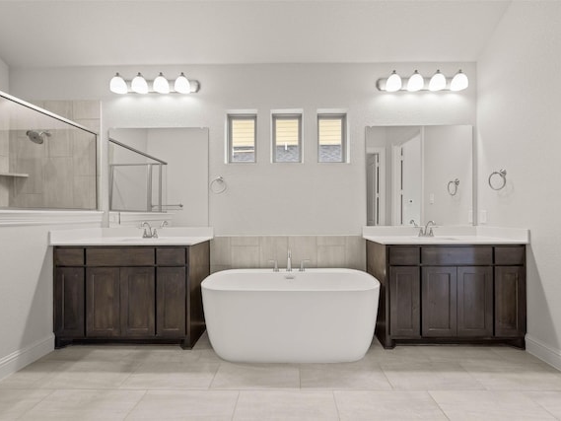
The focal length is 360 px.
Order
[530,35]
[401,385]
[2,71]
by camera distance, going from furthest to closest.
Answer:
[2,71], [530,35], [401,385]

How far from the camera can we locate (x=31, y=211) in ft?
8.30

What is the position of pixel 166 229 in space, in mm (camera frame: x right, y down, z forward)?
(-1049, 172, 3319)

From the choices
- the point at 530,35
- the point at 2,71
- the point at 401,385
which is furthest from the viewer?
the point at 2,71

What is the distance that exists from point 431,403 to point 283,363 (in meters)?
0.94

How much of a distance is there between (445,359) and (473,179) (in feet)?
5.44

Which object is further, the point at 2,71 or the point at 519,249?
the point at 2,71

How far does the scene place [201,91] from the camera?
3.31 metres

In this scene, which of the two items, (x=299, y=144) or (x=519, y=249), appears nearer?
(x=519, y=249)

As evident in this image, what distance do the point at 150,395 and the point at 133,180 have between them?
6.43ft

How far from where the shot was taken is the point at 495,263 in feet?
8.64

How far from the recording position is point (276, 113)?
133 inches

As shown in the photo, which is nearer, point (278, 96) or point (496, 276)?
point (496, 276)

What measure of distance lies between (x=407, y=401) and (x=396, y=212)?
169 cm

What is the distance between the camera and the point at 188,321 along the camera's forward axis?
265 centimetres

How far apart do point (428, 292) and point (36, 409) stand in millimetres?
2506

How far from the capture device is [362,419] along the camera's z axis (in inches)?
69.5

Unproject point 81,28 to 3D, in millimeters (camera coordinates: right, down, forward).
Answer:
(-1634, -1498, 2979)

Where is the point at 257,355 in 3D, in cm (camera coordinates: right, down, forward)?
(-15, 97, 242)

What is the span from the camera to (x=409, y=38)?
3032mm

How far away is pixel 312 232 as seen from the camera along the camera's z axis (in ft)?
10.7

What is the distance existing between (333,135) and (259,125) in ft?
2.28

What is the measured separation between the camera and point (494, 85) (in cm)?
297
